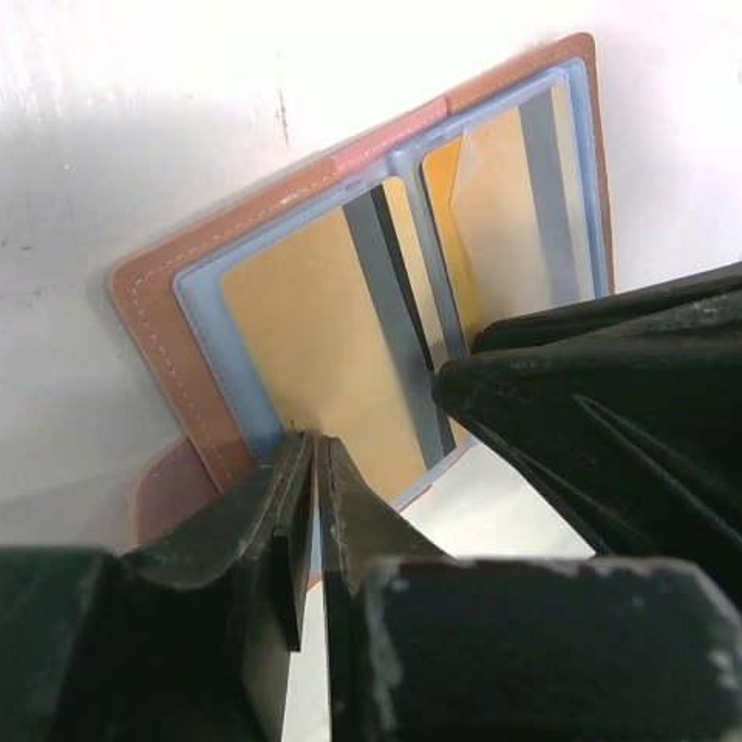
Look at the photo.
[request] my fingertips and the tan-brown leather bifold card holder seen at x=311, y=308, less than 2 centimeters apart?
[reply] no
